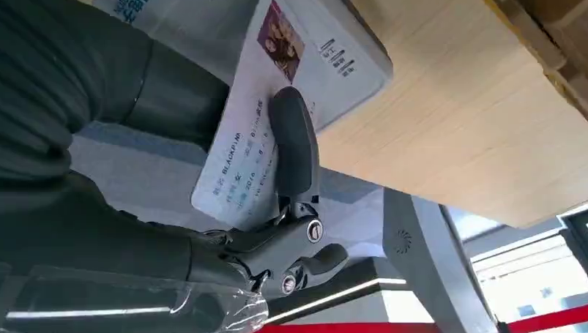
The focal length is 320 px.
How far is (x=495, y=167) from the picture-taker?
0.320 metres

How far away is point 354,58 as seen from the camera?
0.488 feet

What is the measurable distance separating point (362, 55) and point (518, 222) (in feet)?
1.545

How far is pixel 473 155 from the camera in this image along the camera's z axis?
295 millimetres

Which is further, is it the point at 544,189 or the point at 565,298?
the point at 565,298

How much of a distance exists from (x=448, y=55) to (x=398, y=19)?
1.87 inches

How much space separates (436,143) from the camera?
0.879 feet

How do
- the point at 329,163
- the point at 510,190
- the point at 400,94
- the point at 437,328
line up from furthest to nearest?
the point at 437,328
the point at 510,190
the point at 329,163
the point at 400,94

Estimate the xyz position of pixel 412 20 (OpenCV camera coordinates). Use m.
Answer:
(0.062, -0.077, 0.166)

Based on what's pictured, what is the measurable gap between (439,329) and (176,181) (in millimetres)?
1267

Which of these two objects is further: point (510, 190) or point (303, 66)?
point (510, 190)

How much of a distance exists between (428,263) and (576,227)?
2.544 m

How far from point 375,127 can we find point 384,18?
3.49 inches

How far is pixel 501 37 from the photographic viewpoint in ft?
0.609

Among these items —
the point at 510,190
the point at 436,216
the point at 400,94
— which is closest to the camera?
the point at 400,94

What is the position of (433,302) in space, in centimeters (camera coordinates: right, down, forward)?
(47.9, 47.0, 108.1)

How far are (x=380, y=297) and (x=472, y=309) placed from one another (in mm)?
1950

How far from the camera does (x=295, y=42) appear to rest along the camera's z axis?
0.442 feet

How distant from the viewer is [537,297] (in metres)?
2.898

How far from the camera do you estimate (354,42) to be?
0.142 meters

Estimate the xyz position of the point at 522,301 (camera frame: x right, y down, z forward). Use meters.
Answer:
(2.171, 1.289, 2.975)

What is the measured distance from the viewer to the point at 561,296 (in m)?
2.773

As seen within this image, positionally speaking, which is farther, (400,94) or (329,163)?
(329,163)
